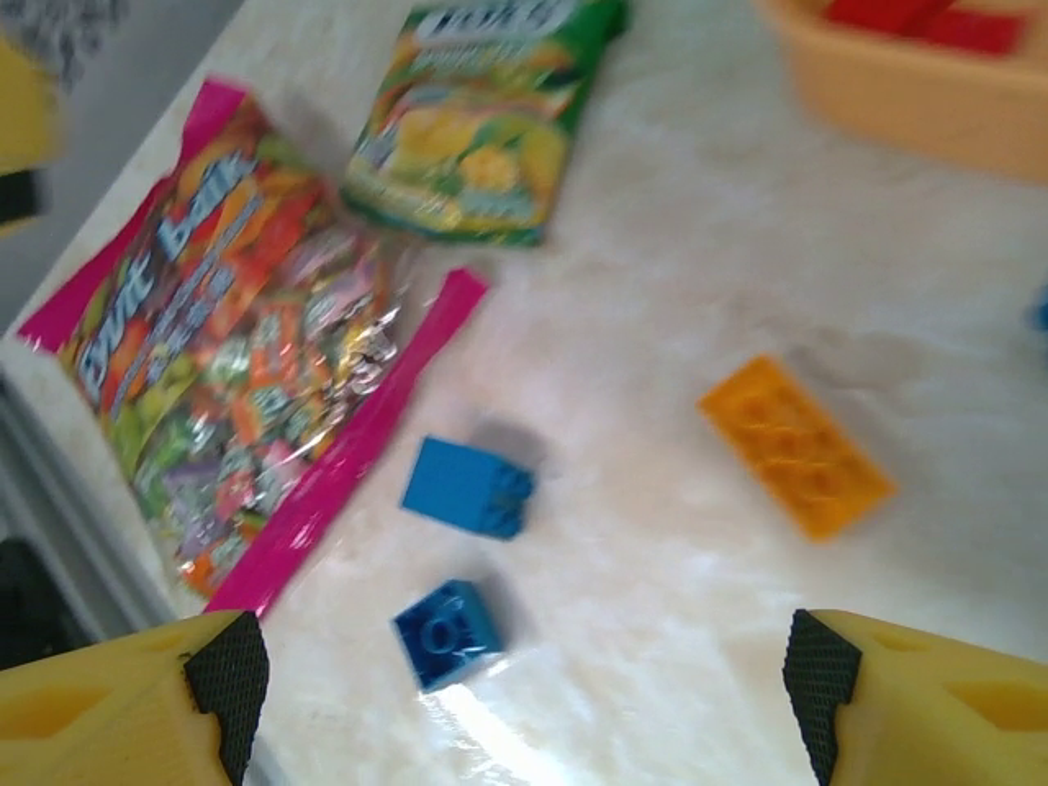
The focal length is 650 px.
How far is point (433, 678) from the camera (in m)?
0.243
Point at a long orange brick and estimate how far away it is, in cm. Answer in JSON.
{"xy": [798, 446], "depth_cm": 21.9}
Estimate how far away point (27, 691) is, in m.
0.069
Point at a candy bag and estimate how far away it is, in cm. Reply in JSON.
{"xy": [230, 393], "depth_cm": 30.7}
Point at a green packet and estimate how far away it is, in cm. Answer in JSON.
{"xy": [483, 123], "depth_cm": 31.3}
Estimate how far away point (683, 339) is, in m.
0.268
